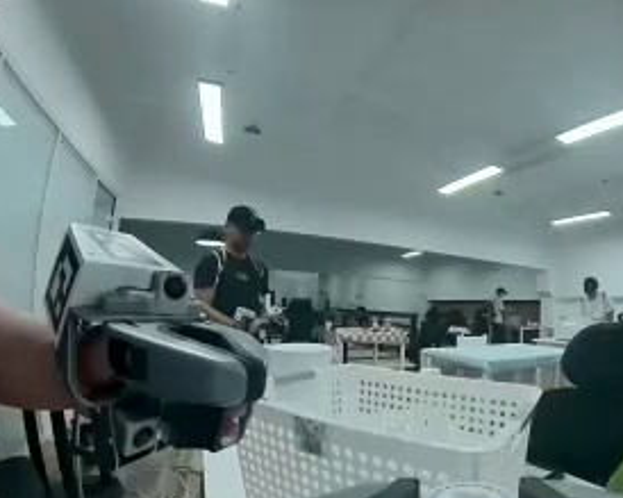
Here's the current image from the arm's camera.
Q: Looking at this photo, what's the depth of the spot at (471, 44)? Use m.
A: It's 2.93m away.
Q: Is the spot at (335, 55) out past 2m from the camera?
A: Yes.
Q: Which one is closer up, the spot at (344, 258) or the spot at (198, 442)?
A: It's the spot at (198, 442).
Q: Which is farther away in this picture, the spot at (330, 335) or the spot at (310, 194)?
A: Looks like the spot at (310, 194).
Q: What's the depth of the spot at (492, 162) in this frame? Use m.
A: That's 5.09m.
Q: Say how far the spot at (310, 194) is from the spot at (471, 44). Use m.
A: I'd say 3.22m.
